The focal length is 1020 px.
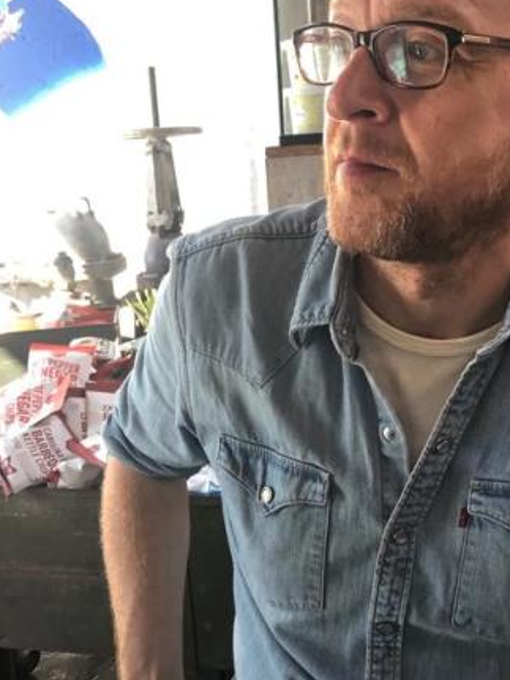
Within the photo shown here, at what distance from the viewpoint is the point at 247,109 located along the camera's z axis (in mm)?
5758

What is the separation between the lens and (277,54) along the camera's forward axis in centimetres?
313

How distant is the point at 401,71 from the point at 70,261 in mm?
3968

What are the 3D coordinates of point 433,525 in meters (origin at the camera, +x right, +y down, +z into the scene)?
(0.20, 0.20, 1.11)

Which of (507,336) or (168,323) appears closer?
(507,336)

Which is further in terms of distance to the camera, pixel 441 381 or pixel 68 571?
pixel 68 571

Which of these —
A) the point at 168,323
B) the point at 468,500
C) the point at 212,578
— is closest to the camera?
the point at 468,500

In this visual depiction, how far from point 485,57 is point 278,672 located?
29.7 inches

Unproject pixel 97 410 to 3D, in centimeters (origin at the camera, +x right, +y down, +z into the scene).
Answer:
(-36, 16, 235)

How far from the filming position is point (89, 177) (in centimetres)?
583

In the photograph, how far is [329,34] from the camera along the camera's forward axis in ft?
3.98

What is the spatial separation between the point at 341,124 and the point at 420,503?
1.43ft

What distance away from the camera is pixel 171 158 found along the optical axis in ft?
14.9

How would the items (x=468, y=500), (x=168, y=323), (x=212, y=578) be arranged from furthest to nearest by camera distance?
(x=212, y=578) > (x=168, y=323) > (x=468, y=500)

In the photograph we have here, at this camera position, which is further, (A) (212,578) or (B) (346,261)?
(A) (212,578)

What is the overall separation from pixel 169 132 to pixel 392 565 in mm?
3661

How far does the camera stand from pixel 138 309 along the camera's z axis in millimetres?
3418

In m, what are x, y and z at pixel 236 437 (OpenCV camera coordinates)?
(-0.02, 0.12, 1.26)

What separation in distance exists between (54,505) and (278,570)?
1177 mm

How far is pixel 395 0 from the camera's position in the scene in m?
1.17

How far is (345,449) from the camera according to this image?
3.82 ft

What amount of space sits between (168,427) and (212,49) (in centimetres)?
464

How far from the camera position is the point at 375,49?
1165mm
